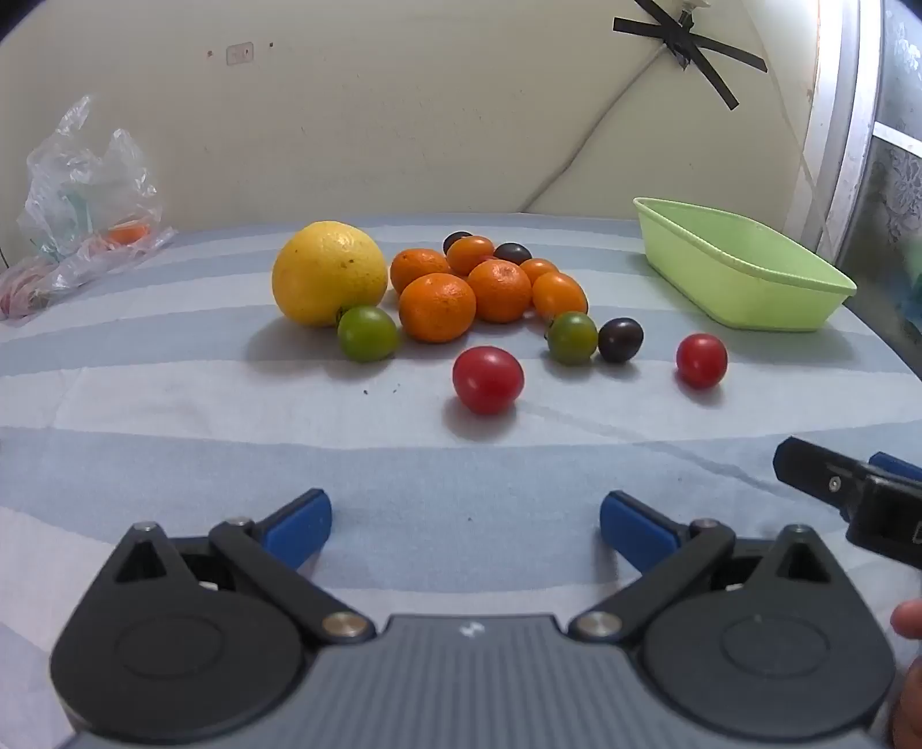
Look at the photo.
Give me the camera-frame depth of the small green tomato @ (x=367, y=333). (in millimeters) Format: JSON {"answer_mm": 204}
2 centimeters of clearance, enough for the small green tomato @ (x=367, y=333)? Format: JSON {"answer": false}
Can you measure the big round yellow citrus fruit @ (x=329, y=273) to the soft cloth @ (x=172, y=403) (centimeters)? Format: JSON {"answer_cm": 10.9}
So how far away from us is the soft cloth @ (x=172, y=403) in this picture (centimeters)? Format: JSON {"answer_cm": 18.7}
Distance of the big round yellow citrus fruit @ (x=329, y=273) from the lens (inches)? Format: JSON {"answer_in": 8.1}
